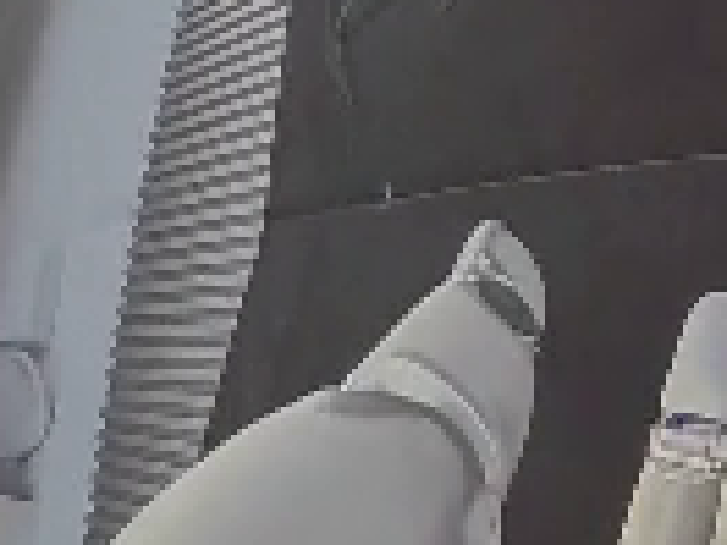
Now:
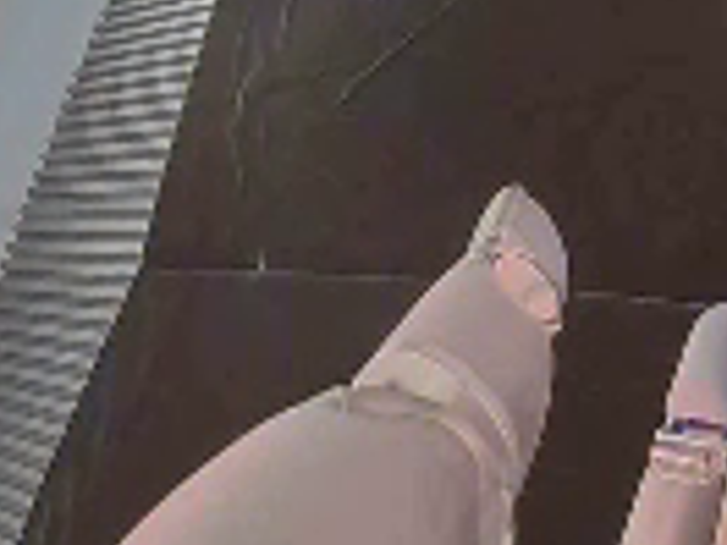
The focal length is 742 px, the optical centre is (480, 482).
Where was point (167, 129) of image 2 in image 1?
[272, 78]
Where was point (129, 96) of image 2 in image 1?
[228, 55]
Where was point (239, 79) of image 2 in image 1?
[339, 7]
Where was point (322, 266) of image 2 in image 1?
[456, 178]
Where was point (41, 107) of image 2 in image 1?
[143, 87]
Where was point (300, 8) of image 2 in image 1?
out of view
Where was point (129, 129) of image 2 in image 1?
[233, 88]
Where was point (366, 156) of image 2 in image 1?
[485, 54]
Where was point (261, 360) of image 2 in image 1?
[406, 288]
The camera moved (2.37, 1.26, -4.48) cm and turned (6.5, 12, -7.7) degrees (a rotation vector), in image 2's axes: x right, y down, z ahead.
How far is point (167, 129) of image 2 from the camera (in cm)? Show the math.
Same point in image 1: (272, 78)
Lens distortion: too large to triangulate
Depth ≈ 119.9 cm
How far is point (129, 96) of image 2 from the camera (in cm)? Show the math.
Same point in image 1: (228, 55)
Lens distortion: too large to triangulate
Depth ≈ 128.2 cm
